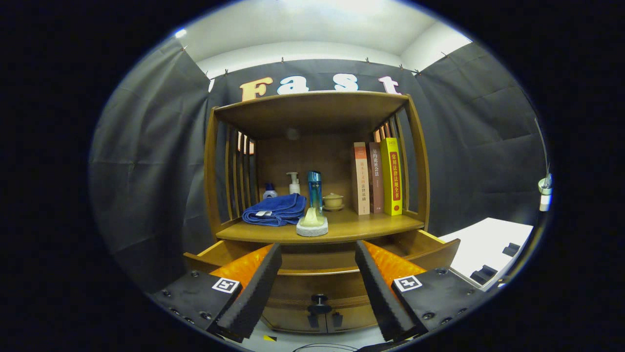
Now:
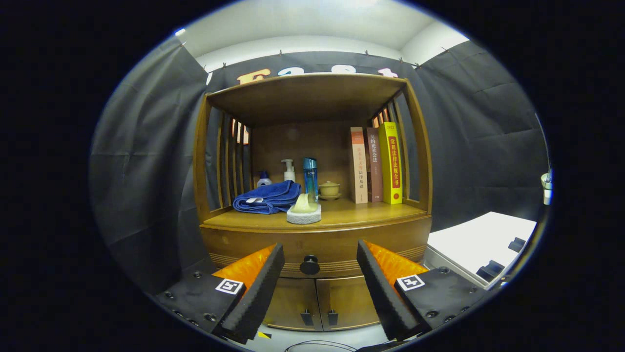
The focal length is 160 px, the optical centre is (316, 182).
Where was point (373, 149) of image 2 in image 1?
[375, 164]
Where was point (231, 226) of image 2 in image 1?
[243, 238]
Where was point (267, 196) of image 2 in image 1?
[276, 209]
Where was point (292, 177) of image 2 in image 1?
[297, 189]
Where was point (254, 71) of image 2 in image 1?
[257, 79]
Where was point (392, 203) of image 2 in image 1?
[392, 215]
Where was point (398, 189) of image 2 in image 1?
[398, 202]
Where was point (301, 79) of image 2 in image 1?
[306, 97]
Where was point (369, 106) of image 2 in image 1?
[372, 120]
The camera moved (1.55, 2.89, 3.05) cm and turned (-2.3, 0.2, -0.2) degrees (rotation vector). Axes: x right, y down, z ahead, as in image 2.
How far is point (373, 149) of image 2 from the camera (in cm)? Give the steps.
Same point in image 1: (375, 164)
Lens distortion: too large to triangulate
Estimated depth: about 49.6 cm
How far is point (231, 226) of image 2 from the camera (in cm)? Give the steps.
Same point in image 1: (243, 238)
Lens distortion: too large to triangulate
Estimated depth: about 31.7 cm
